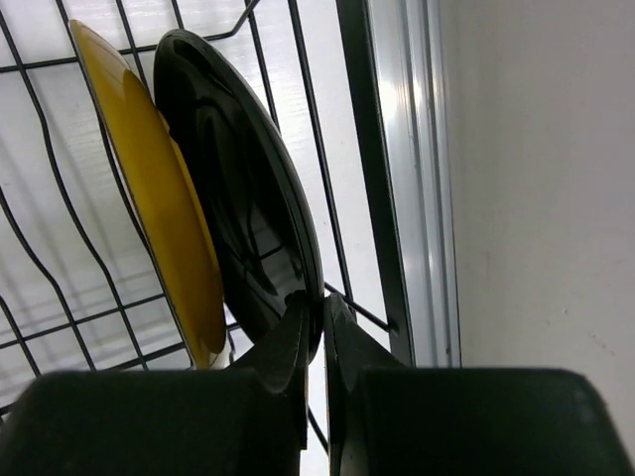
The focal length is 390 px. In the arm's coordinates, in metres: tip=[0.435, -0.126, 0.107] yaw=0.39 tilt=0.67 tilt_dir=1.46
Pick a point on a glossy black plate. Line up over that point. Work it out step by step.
Glossy black plate: at (238, 178)
Going straight down, the gripper lands at: (251, 227)
Gap right in the image ≈ -0.024 m
Gap up in the image ≈ 0.044 m
Image right, in the arm's axes = (cos(yaw), sin(yaw)) = (cos(0.39), sin(0.39)) = (0.925, 0.380)
Image up, in the arm's axes = (-sin(yaw), cos(yaw)) = (-0.380, 0.925)
Move = gap right * image right + gap up * image up = -0.024 * (0.925, 0.380) + 0.044 * (-0.380, 0.925) = (-0.039, 0.032) m
Target = tip + move = (0.435, -0.126) + (-0.039, 0.032) = (0.396, -0.094) m
Distance to move = sqrt((-0.039)^2 + 0.032^2) = 0.050 m
Lined up to begin with (within 0.02 m)? 0.050 >= 0.02, so no
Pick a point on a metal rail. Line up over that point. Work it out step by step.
Metal rail: at (412, 149)
Going straight down, the gripper lands at: (251, 227)
Gap right in the image ≈ 0.135 m
Gap up in the image ≈ 0.048 m
Image right, in the arm's axes = (cos(yaw), sin(yaw)) = (cos(0.39), sin(0.39)) = (0.925, 0.380)
Image up, in the arm's axes = (-sin(yaw), cos(yaw)) = (-0.380, 0.925)
Move = gap right * image right + gap up * image up = 0.135 * (0.925, 0.380) + 0.048 * (-0.380, 0.925) = (0.107, 0.096) m
Target = tip + move = (0.435, -0.126) + (0.107, 0.096) = (0.542, -0.030) m
Distance to move = sqrt(0.107^2 + 0.096^2) = 0.144 m
Lined up to begin with (within 0.02 m)? 0.144 >= 0.02, so no
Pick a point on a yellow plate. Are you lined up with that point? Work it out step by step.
Yellow plate: at (149, 198)
Going straight down, the gripper lands at: (251, 227)
Gap right in the image ≈ -0.054 m
Gap up in the image ≈ 0.045 m
Image right, in the arm's axes = (cos(yaw), sin(yaw)) = (cos(0.39), sin(0.39)) = (0.925, 0.380)
Image up, in the arm's axes = (-sin(yaw), cos(yaw)) = (-0.380, 0.925)
Move = gap right * image right + gap up * image up = -0.054 * (0.925, 0.380) + 0.045 * (-0.380, 0.925) = (-0.067, 0.021) m
Target = tip + move = (0.435, -0.126) + (-0.067, 0.021) = (0.368, -0.105) m
Distance to move = sqrt((-0.067)^2 + 0.021^2) = 0.070 m
Lined up (within 0.02 m)? 0.070 >= 0.02, so no
